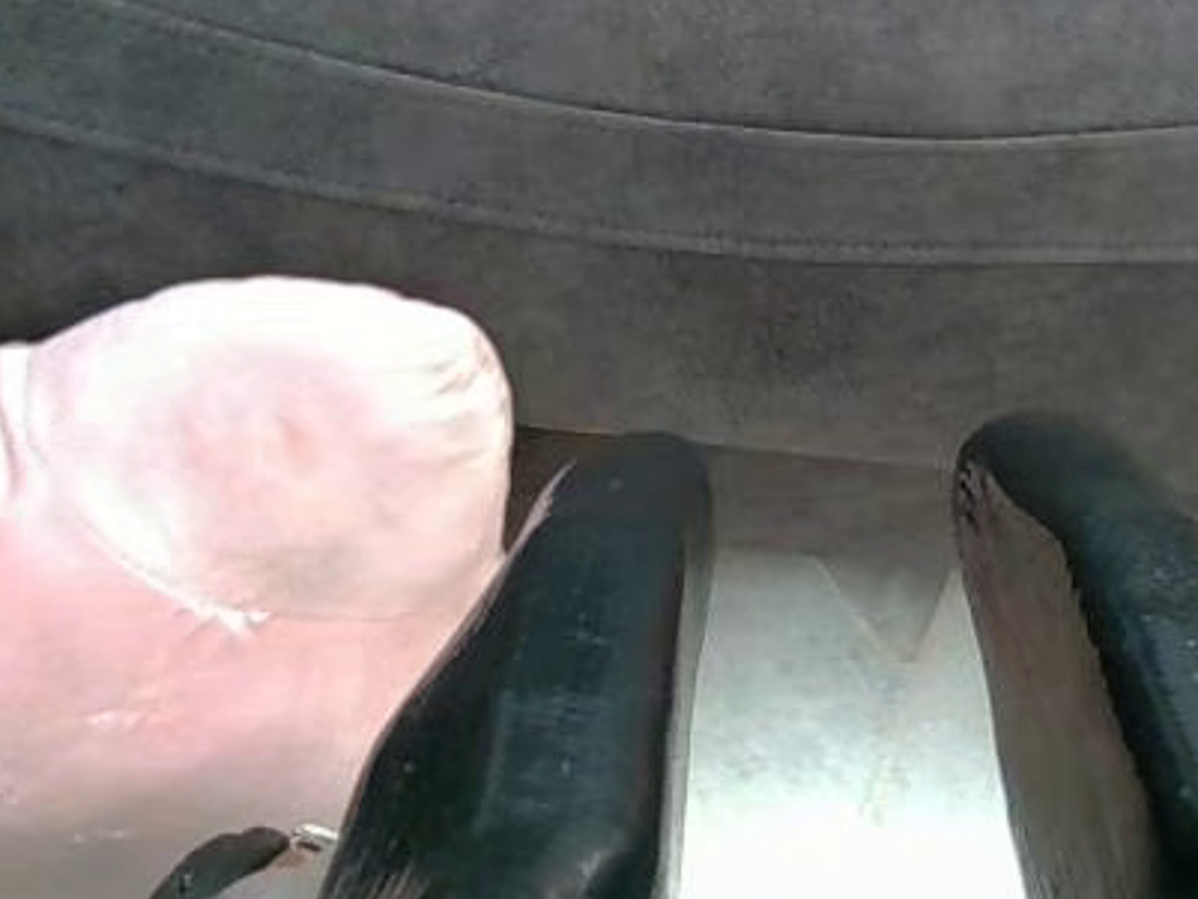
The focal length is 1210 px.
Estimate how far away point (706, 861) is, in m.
0.587
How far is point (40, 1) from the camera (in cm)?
29.7
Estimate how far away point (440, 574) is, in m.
0.379
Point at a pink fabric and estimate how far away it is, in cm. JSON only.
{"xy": [150, 551], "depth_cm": 32.9}
